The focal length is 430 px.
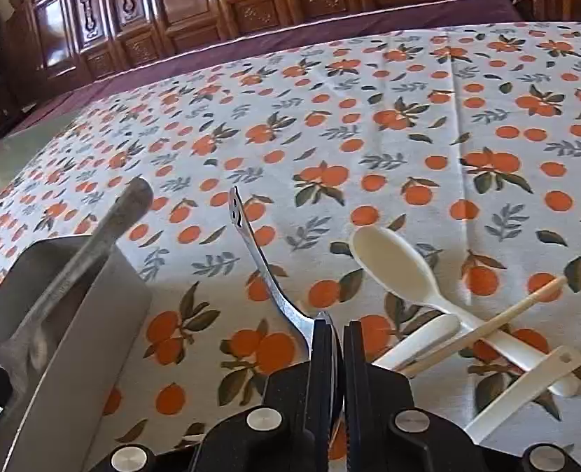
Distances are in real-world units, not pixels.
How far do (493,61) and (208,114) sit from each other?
0.352 meters

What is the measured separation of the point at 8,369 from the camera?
139mm

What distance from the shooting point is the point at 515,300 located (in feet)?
0.694

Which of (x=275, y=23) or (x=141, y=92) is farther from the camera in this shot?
(x=275, y=23)

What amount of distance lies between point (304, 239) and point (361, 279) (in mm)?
59

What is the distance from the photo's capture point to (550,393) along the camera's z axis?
0.548ft

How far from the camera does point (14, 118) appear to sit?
5.098 ft

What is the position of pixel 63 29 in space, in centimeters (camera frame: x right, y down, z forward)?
(-98.1, -85.0, 148.7)

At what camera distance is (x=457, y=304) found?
8.75 inches

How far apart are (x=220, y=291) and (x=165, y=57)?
4.488 feet

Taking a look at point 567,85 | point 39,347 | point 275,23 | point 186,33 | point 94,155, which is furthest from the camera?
point 186,33

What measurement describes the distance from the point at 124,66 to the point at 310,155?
140.1cm

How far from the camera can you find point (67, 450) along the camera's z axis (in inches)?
8.02

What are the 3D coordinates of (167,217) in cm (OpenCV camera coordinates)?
(-11.1, -1.6, 37.8)

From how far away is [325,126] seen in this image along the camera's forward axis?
41.1 centimetres

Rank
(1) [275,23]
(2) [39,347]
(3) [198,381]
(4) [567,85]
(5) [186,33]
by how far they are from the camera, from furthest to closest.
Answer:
(5) [186,33], (1) [275,23], (4) [567,85], (2) [39,347], (3) [198,381]

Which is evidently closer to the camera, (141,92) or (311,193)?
(311,193)

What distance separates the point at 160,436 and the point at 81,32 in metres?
1.738

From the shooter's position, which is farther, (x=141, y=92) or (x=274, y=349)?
(x=141, y=92)

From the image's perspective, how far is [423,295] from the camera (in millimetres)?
232

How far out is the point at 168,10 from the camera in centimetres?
130.5

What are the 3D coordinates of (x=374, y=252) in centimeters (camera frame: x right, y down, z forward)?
(4.9, 1.0, 24.9)

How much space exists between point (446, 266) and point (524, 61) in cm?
32.2
